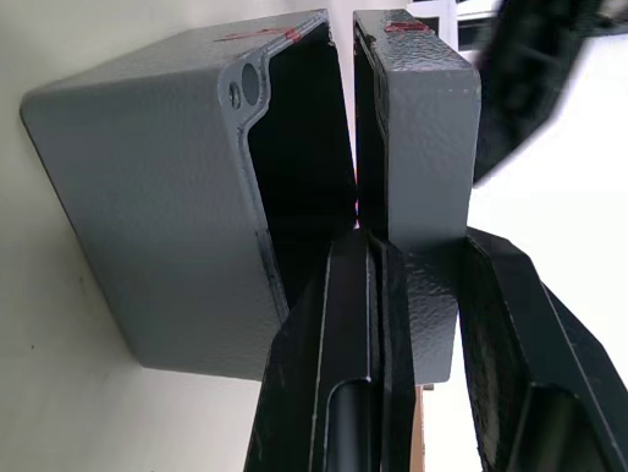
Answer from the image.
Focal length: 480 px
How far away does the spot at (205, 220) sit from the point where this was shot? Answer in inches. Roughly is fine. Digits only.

3

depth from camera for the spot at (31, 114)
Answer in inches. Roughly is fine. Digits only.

3

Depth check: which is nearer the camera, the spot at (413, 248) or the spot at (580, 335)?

spot at (580, 335)

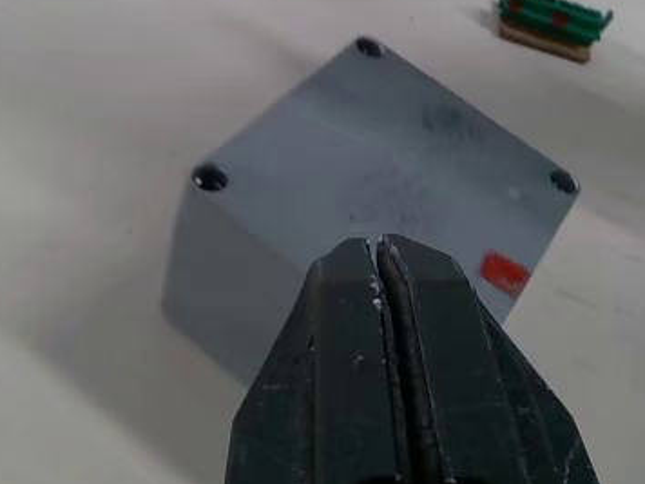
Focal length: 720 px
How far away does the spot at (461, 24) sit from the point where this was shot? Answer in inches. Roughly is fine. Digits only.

13

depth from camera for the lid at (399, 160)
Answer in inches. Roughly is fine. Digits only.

7

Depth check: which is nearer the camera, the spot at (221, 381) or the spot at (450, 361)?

spot at (450, 361)

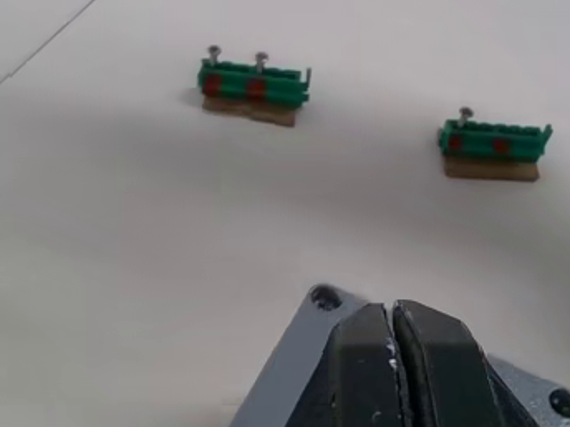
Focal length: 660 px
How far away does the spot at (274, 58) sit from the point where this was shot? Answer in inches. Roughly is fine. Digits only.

13

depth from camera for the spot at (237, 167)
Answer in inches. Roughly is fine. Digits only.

11

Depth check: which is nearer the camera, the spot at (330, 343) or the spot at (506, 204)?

spot at (330, 343)

